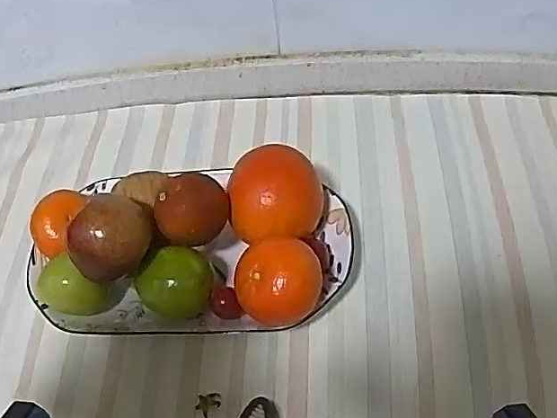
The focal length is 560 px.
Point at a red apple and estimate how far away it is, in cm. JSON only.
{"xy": [110, 237], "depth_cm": 36.8}
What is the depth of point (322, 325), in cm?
42.0
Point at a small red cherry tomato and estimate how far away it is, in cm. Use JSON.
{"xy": [225, 303], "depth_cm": 40.5}
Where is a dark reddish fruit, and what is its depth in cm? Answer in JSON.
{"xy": [190, 208], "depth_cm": 38.9}
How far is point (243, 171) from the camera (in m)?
0.414
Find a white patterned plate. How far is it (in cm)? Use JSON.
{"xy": [344, 262], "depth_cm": 41.9}
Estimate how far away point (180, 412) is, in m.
0.392
